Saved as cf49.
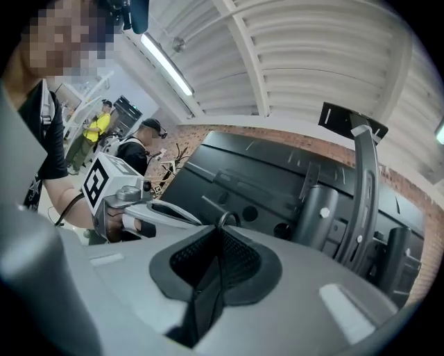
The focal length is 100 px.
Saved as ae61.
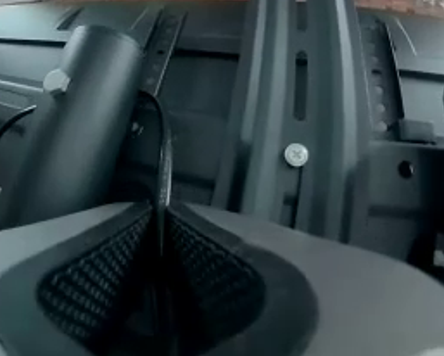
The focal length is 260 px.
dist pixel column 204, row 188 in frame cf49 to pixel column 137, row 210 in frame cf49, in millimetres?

About 247 millimetres

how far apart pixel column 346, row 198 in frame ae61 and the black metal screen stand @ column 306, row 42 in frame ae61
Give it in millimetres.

About 91 millimetres

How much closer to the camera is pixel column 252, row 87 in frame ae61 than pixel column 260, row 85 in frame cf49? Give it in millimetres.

807 millimetres

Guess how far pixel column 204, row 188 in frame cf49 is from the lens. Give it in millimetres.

About 351 millimetres

